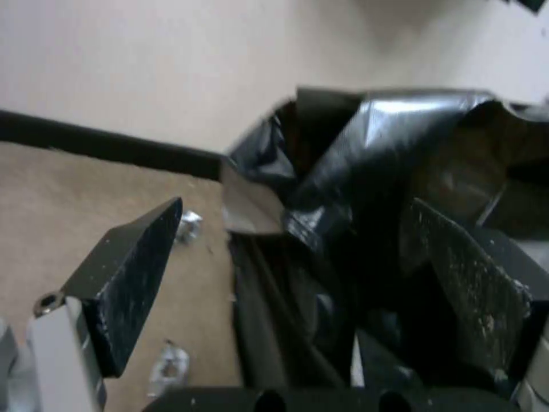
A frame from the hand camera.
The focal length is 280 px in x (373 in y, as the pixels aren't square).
does pixel (120, 143) exceed 40 cm in distance from the camera
(yes/no) Yes.
From the camera's point of view, is pixel (214, 188) or pixel (87, 78) farther away? pixel (214, 188)
please estimate depth for pixel (208, 323)
Answer in cm. Number only. 45.9
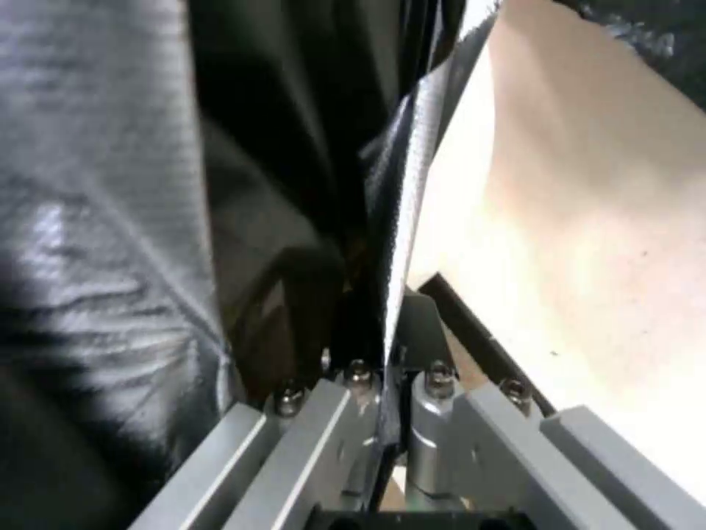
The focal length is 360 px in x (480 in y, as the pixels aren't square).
does pixel (685, 171) exceed 80 cm in distance from the camera
(yes/no) No.
From the camera's point of view, is pixel (510, 150) or pixel (593, 93) farther away? pixel (510, 150)
please estimate depth for pixel (613, 333)
Answer in cm. Number only. 42.6
